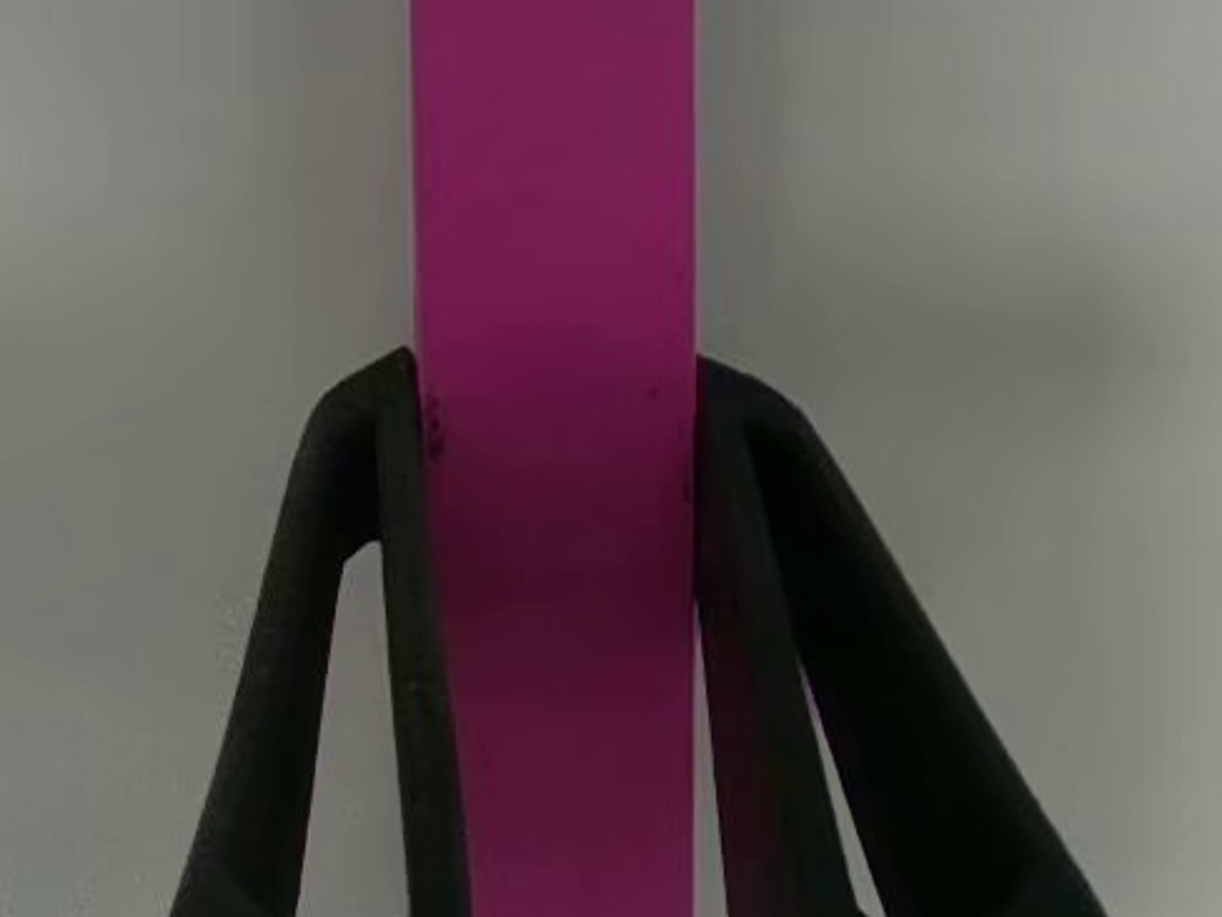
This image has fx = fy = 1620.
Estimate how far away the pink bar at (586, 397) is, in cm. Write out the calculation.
Actual size ~ 1.9 cm
Edge pixels: (422, 399), (697, 396)
Size in the image = sqrt((697 - 422)**2 + (399 - 396)**2) = 275 px
Distance from the camera = focal length * actual size / size in the image = 1620 * 1.9 / 275 = 11.2 cm
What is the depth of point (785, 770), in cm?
8.7
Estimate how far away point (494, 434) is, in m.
0.111
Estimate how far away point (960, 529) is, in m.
0.132
